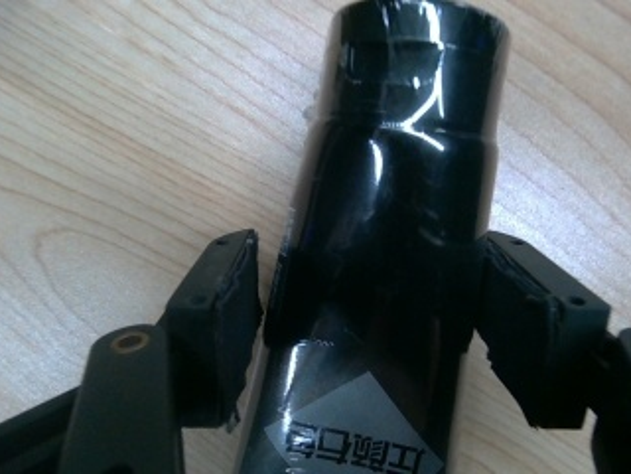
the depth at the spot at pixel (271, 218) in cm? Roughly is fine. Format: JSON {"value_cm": 11}
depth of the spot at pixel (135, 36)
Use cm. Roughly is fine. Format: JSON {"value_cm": 11}
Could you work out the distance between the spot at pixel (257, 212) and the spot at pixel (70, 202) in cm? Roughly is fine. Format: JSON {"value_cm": 5}
